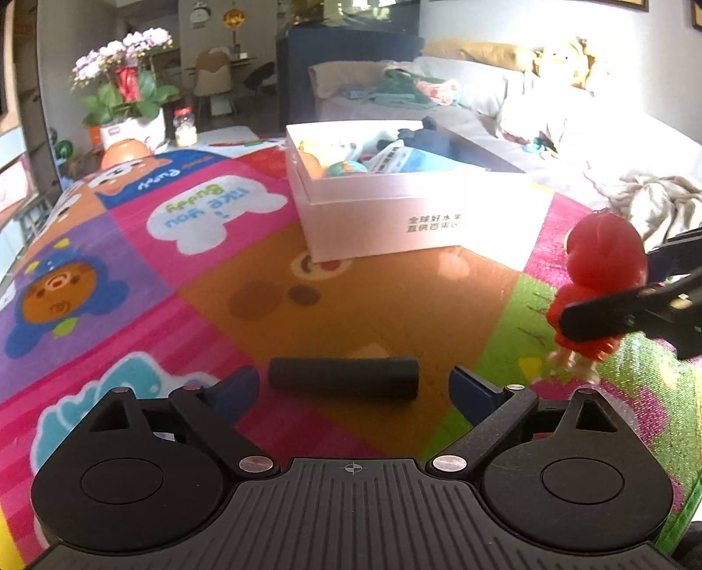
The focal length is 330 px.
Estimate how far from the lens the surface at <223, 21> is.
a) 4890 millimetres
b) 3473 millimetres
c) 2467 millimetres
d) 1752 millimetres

b

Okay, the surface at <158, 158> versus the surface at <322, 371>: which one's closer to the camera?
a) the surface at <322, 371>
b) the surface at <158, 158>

a

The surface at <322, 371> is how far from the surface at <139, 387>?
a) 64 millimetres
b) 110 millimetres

b

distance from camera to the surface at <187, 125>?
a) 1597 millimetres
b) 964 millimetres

b

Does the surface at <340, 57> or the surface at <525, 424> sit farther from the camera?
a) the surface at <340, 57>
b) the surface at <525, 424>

a

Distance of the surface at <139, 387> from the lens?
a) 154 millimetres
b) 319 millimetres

a

